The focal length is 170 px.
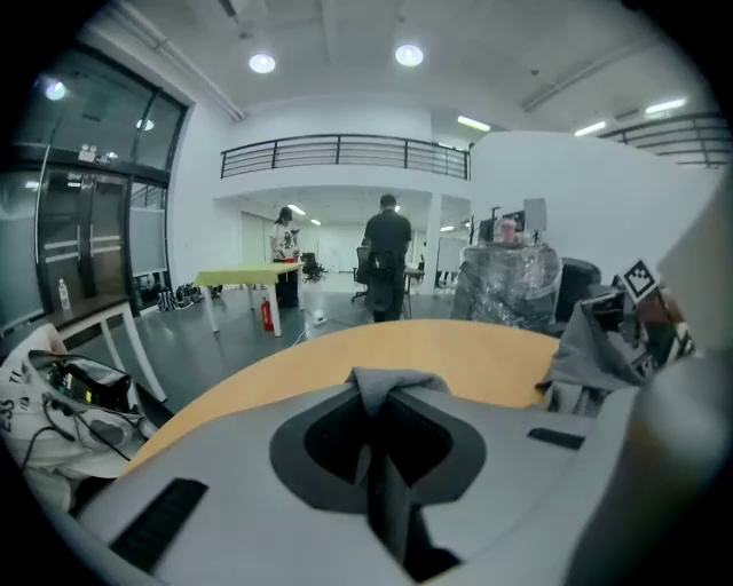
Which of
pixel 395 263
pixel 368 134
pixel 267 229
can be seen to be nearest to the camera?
pixel 395 263

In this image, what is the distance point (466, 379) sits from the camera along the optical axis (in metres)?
0.27

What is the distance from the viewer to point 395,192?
11.875ft

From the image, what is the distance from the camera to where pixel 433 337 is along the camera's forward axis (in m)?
0.43

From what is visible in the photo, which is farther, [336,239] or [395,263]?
[336,239]

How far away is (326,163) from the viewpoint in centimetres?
323.0

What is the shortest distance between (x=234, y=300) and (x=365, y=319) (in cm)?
281.8

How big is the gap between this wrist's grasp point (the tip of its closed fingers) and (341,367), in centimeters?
21.6

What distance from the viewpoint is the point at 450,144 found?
13.350 feet

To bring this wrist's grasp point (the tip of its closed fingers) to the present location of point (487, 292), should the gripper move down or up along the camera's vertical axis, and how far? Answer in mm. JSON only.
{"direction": "up", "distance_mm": 71}

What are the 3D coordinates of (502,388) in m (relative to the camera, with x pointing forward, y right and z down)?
(0.240, 0.232, 0.165)

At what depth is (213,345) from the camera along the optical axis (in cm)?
148.2

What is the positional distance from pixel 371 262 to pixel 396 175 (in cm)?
292.0

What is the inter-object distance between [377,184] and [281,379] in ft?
12.92

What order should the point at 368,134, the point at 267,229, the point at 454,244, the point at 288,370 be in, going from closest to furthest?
the point at 288,370
the point at 368,134
the point at 454,244
the point at 267,229

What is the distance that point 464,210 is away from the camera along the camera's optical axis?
4046 mm

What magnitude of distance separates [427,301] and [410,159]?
322.0cm

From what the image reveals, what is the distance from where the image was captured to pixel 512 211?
2.20 meters

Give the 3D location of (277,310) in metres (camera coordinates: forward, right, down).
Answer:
(1.736, -0.999, 0.169)

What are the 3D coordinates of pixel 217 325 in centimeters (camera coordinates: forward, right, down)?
(176.1, -194.6, 38.8)

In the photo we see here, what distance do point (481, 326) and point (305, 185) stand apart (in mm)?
4099

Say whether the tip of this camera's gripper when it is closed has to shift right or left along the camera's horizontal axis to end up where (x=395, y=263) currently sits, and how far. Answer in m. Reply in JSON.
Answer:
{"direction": "right", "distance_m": 0.211}

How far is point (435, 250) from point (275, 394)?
402.5 centimetres

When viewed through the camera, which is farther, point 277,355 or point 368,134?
point 368,134

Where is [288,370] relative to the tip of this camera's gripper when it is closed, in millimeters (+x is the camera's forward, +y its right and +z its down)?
(170, -156, 82)

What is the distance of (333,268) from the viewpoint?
729.6 cm

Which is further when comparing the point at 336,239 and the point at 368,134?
the point at 336,239
